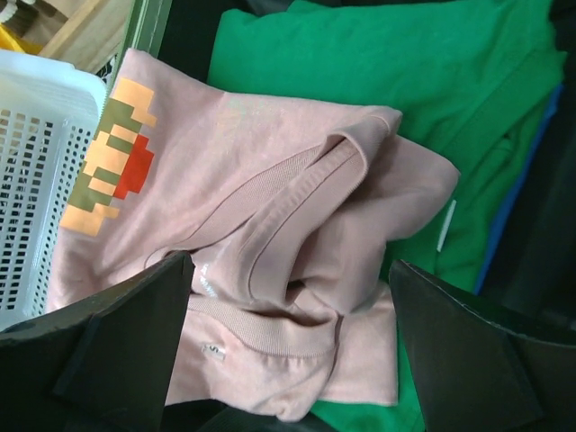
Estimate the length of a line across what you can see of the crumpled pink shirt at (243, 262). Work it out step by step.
Actual span ~ 20.3 cm
Edge pixels: (213, 398), (282, 97)
Span in the image = sqrt((282 - 213)**2 + (398 - 97)**2) = 309 px
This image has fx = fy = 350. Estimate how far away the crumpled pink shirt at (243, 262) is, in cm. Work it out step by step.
Depth = focal length * actual span / span in the image = 350 * 20.3 / 309 = 23.0 cm
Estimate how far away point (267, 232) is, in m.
0.172
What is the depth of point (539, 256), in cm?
19.9
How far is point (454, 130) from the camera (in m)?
0.192
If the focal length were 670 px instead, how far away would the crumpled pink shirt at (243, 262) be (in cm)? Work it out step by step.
Depth = focal length * actual span / span in the image = 670 * 20.3 / 309 = 44.0 cm
